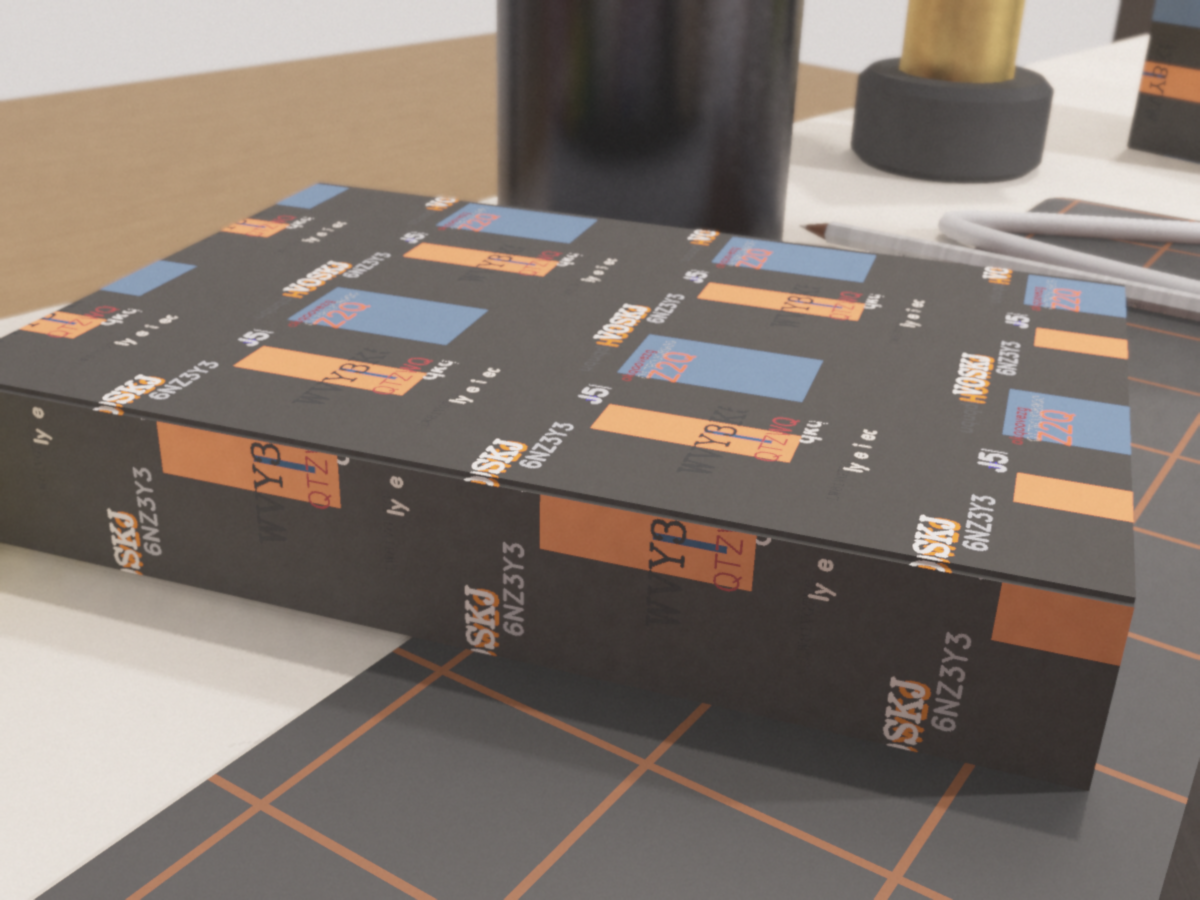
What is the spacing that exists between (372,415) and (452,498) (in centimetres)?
2.5

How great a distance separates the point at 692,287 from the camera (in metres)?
0.29

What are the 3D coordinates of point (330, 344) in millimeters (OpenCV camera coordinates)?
(-51, -20, 252)

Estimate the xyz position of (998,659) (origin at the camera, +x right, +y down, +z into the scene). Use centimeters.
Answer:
(5.7, 3.0, 19.0)

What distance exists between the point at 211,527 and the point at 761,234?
0.20m

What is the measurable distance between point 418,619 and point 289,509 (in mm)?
28

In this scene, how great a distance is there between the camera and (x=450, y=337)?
10.13 inches

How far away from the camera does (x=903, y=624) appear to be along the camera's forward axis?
19.3 centimetres

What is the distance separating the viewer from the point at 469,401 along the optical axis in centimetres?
23.1

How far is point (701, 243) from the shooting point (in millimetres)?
315

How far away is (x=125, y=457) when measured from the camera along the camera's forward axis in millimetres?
228

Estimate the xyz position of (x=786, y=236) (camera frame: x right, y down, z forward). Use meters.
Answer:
(0.061, -0.069, 0.436)

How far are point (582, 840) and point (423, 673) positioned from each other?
0.149 feet

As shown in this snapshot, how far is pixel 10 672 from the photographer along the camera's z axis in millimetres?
215

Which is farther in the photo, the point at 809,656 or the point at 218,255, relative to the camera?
the point at 218,255

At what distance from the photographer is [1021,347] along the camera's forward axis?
0.857ft

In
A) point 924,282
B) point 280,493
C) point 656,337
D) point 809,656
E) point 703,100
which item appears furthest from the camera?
point 703,100

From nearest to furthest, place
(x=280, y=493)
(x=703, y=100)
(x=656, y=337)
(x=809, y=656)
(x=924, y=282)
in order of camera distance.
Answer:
1. (x=809, y=656)
2. (x=280, y=493)
3. (x=656, y=337)
4. (x=924, y=282)
5. (x=703, y=100)

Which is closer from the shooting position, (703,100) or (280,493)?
(280,493)

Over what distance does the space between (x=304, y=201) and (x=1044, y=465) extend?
0.20m

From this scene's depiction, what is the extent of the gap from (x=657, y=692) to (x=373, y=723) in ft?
0.15

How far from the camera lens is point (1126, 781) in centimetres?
19.6
